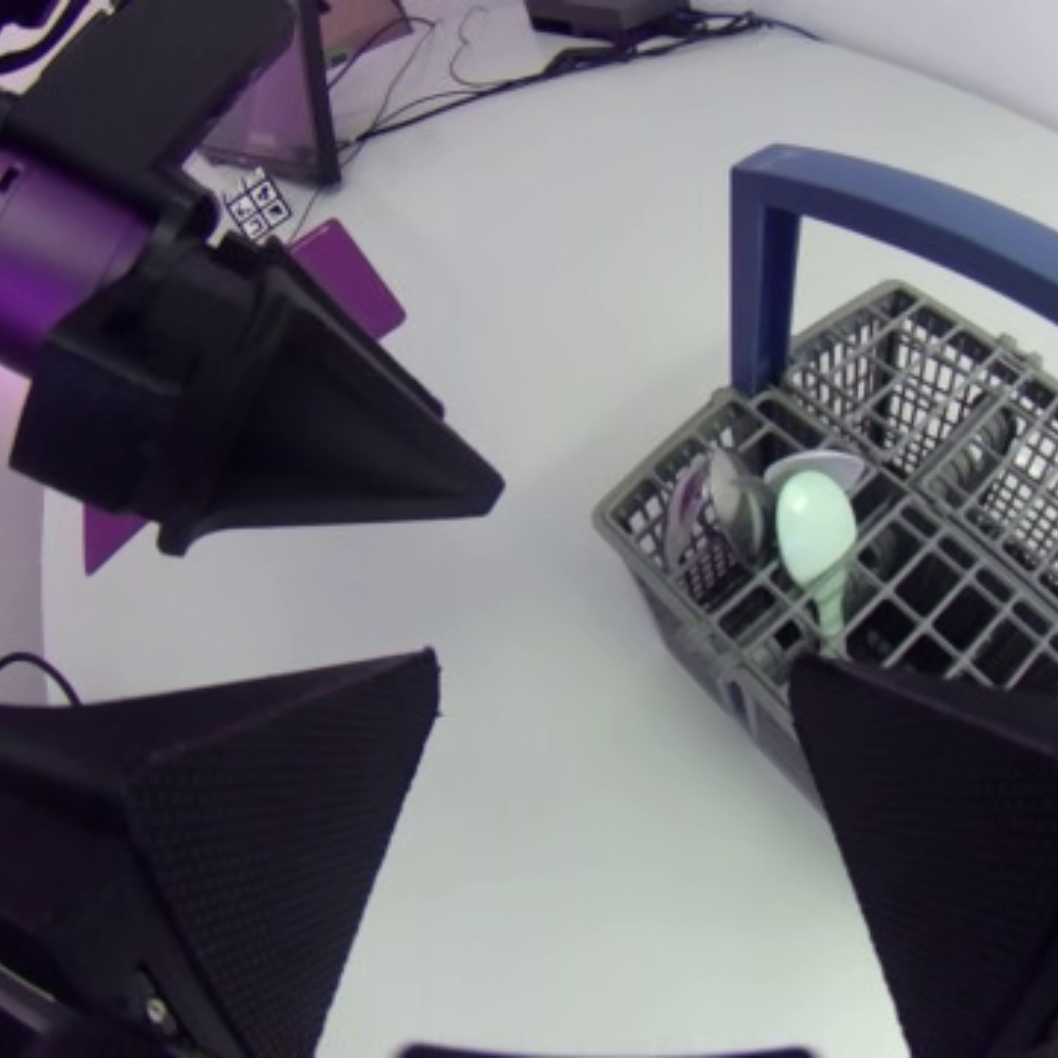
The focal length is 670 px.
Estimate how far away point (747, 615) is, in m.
0.181
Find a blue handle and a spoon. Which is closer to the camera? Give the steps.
Blue handle: pixel (797, 180), depth ≈ 12.8 cm
Spoon: pixel (815, 518), depth ≈ 17.3 cm
Comparison: 12.8 < 17.3
Closer: blue handle
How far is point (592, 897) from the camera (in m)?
0.246
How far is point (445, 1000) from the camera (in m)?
0.227
